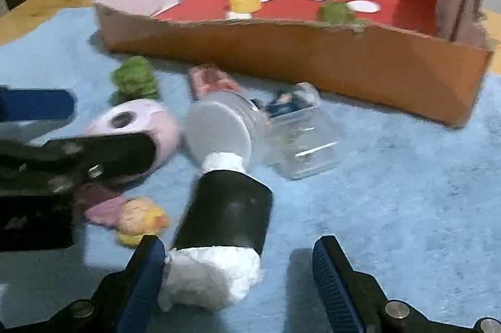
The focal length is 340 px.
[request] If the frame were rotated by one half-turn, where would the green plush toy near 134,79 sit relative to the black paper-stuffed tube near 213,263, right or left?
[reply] right
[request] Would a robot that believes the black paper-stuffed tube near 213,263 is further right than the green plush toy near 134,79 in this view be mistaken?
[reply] no
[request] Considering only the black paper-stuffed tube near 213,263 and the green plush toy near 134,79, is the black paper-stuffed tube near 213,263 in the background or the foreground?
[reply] the foreground
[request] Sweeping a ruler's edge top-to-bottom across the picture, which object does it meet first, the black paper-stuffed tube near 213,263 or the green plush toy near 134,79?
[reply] the green plush toy
